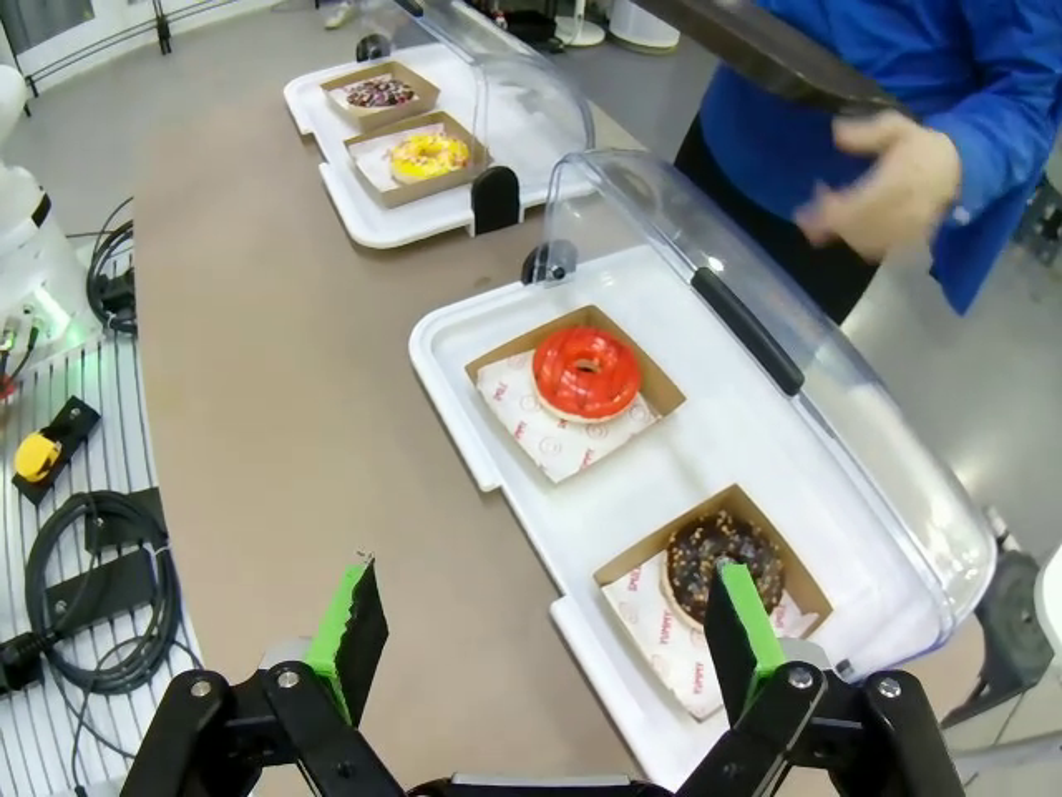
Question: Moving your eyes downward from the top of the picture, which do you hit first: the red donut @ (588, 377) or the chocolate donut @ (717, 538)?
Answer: the red donut

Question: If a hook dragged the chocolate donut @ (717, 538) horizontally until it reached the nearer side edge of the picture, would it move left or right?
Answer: right

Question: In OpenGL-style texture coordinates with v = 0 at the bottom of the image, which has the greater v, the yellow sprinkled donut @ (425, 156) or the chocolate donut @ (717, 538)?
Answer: the yellow sprinkled donut

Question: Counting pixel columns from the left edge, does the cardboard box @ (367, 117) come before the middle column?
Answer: yes

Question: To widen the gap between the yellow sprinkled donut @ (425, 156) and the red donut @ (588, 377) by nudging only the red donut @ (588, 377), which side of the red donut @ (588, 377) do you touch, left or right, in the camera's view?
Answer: left

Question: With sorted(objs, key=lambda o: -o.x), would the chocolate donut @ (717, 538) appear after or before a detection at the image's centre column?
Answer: before

